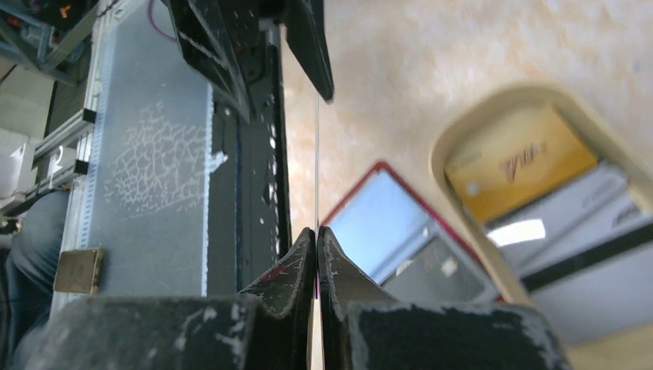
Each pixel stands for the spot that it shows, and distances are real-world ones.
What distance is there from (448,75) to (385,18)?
10.6 centimetres

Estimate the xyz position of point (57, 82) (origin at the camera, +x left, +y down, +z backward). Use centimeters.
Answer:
(317.5, -123.0, -387.7)

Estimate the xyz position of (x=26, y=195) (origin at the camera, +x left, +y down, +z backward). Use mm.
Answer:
(743, 20, -814)

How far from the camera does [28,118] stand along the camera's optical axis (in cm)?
377.0

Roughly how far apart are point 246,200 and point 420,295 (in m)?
0.24

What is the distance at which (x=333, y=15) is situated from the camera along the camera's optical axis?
1.299ft

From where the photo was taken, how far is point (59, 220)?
2.372 ft

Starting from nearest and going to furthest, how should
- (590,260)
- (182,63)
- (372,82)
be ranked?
(590,260), (372,82), (182,63)

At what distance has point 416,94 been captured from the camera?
0.31 meters

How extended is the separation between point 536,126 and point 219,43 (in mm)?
221

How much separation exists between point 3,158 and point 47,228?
0.903ft

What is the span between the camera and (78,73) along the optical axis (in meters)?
3.57

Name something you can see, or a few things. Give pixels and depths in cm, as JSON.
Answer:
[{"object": "card", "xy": [316, 154], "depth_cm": 36.6}]

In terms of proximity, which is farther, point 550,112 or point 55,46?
point 55,46

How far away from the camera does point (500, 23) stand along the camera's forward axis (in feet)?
0.92

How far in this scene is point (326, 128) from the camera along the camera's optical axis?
366 millimetres

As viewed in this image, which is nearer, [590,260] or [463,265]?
[590,260]

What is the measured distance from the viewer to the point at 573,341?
0.682ft
